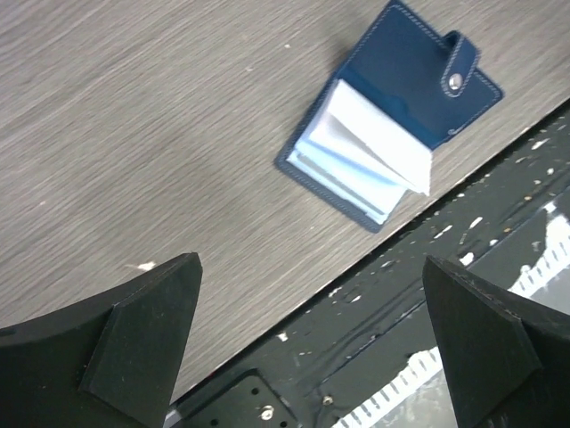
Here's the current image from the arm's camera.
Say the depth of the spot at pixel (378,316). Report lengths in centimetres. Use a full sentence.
The estimated depth of the spot at pixel (378,316) from the camera is 32.9 cm.

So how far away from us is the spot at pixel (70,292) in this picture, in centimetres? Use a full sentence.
The spot at pixel (70,292) has a depth from the camera of 29.3 cm.

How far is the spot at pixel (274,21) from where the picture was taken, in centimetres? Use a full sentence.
Measured from the camera, the spot at pixel (274,21) is 28.8 cm away.

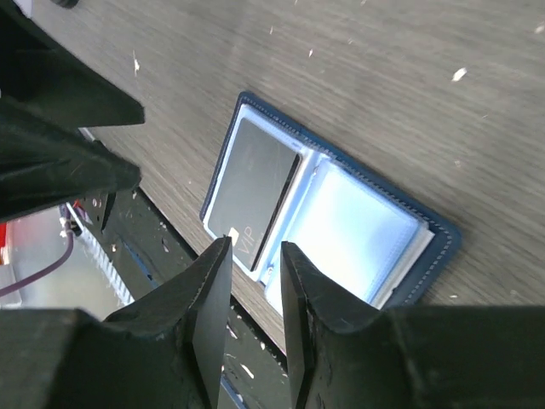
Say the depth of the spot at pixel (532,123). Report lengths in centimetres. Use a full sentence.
The estimated depth of the spot at pixel (532,123) from the camera is 14.2 cm.

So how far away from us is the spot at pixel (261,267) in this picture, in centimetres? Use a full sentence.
The spot at pixel (261,267) has a depth from the camera of 23.3 cm.

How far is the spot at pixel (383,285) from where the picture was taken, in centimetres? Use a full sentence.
Measured from the camera, the spot at pixel (383,285) is 17.6 cm away.

